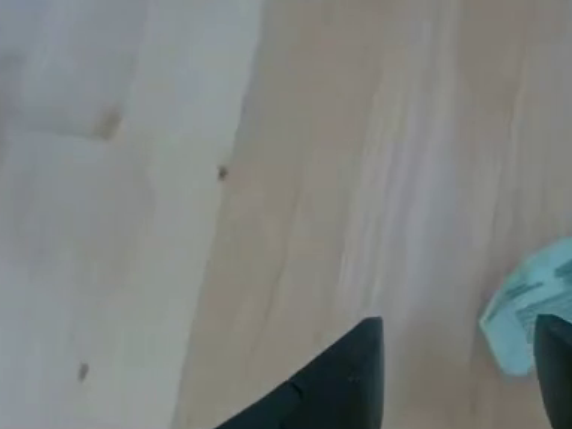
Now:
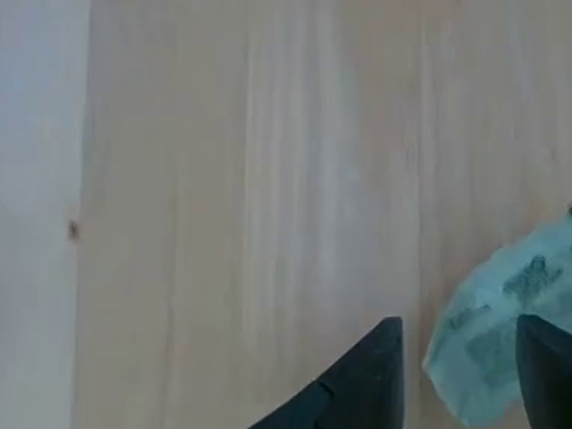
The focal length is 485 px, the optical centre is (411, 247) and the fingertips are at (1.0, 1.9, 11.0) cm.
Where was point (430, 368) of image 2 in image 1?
[486, 326]
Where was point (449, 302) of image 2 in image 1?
[510, 275]
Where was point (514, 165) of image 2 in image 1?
out of view
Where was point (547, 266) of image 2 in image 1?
out of view
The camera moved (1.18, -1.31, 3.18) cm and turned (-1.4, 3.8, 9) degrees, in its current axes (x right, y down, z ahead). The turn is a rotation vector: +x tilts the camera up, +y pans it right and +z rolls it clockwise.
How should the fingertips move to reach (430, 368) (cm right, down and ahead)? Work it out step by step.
Same point in image 1: (486, 326)
Lens distortion: small
With the camera's turn undone = (486, 326) rotated by (1.4, -3.8, -9) degrees = (464, 303)
Disparity in y = 303 - 368 = -65 px
Pixels from centre = 303 - 247 = 56 px
Depth = (focal length × move down - pixels from centre × move ahead) / disparity = (485 × (-1.31) - 56 × 3.18) / (-65) = (-635.35 - 178.08) / (-65) = -813.43 / (-65) = 12.5 cm
Right of the camera = (x - centre x) × depth / focal length = (430 - 411) × 12.5 / 485 = 0.5 cm
Down from the camera = (y - centre y) × depth / focal length = (368 - 247) × 12.5 / 485 = 3.1 cm
From the fingertips = (right, down, depth) - fingertips = (0.5, 3.1, 12.5) - (1.0, 1.9, 11.0) = (-0.5, 1.2, 1.5) cm
Between the fingers? maybe
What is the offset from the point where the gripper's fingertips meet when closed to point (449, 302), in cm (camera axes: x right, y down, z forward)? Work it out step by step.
Same point in image 1: (510, 275)
Lens distortion: small
With the camera's turn undone = (510, 275) rotated by (1.4, -3.8, -9) degrees = (479, 250)
Disparity in y = 250 - 302 = -52 px
Pixels from centre = 250 - 247 = 3 px
Depth = (focal length × move down - pixels from centre × move ahead) / disparity = (485 × (-1.31) - 3 × 3.18) / (-52) = (-635.35 - 9.54) / (-52) = -644.89 / (-52) = 12.4 cm
Right of the camera = (x - centre x) × depth / focal length = (449 - 411) × 12.4 / 485 = 1.0 cm
Down from the camera = (y - centre y) × depth / focal length = (302 - 247) × 12.4 / 485 = 1.4 cm
From the fingertips = (right, down, depth) - fingertips = (1.0, 1.4, 12.4) - (1.0, 1.9, 11.0) = (0.0, -0.5, 1.4) cm
Between the fingers? no
